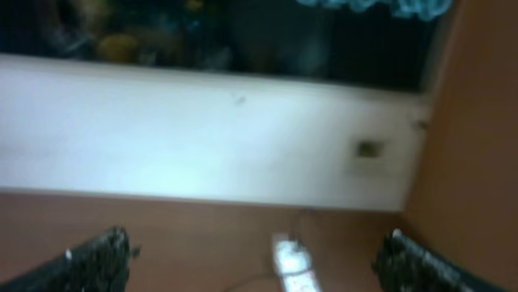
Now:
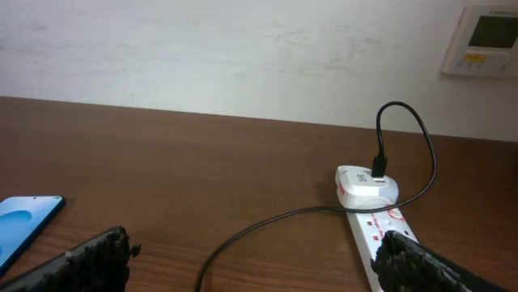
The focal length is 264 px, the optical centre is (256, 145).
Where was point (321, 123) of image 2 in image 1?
[268, 204]
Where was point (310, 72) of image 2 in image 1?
[259, 171]
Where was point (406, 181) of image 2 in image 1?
[317, 248]
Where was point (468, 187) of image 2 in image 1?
[356, 250]
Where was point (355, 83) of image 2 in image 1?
[289, 178]
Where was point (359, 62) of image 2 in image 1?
[291, 165]
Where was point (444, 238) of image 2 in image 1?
[336, 287]
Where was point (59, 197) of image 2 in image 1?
hidden
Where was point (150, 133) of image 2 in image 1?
[144, 220]
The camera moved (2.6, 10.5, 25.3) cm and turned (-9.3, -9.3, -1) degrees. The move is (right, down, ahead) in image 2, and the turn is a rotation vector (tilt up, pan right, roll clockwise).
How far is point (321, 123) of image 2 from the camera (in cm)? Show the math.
Same point in image 1: (268, 204)
Lens distortion: small
Without the rotation = (268, 204) rotated by (9.3, 9.3, 1) degrees = (310, 161)
Shift in y = 161 - 123 = 38 px
Pixels from centre = 161 - 145 = 16 px
Depth = (focal length * move down - pixels from centre * move ahead) / shift = (264 * 10.5 - 16 * 25.3) / 38 = (2772 - 404.8) / 38 = 2367.2 / 38 = 62.3 cm
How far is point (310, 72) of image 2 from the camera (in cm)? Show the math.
Same point in image 1: (259, 171)
Lens distortion: small
Without the rotation = (259, 171) rotated by (9.3, 9.3, 1) degrees = (302, 128)
Shift in y = 128 - 72 = 56 px
Pixels from centre = 128 - 145 = -17 px
Depth = (focal length * move down - pixels from centre * move ahead) / shift = (264 * 10.5 - (-17) * 25.3) / 56 = (2772 - (-430.1)) / 56 = 3202.1 / 56 = 57.2 cm
